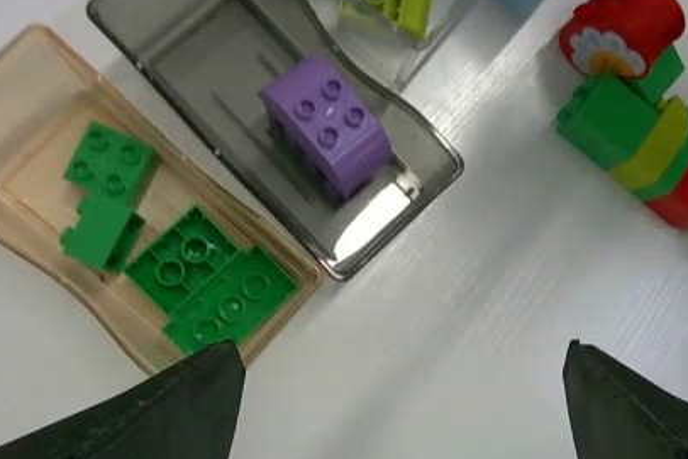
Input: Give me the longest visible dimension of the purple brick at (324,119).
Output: 6.1 centimetres
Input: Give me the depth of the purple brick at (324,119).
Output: 30.3 centimetres
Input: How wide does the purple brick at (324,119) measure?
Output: 3.6 centimetres
